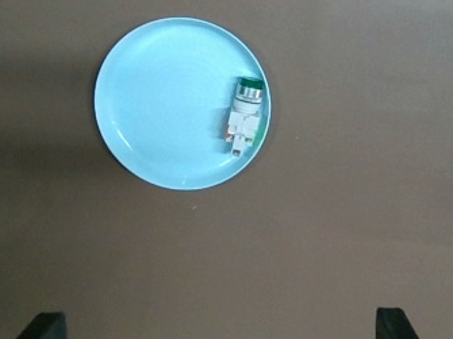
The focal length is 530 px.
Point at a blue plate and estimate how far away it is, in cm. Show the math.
Position in the image: (171, 100)
Opposite edges: (93, 104), (272, 104)
Span in the image = 272 − 93 = 179 px
Real span ≈ 18.9 cm
Depth = focal length × real span ÷ span in the image = 530 × 18.9 ÷ 179 = 56.0 cm
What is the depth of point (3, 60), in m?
0.557
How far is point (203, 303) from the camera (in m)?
0.626
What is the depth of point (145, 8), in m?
0.542
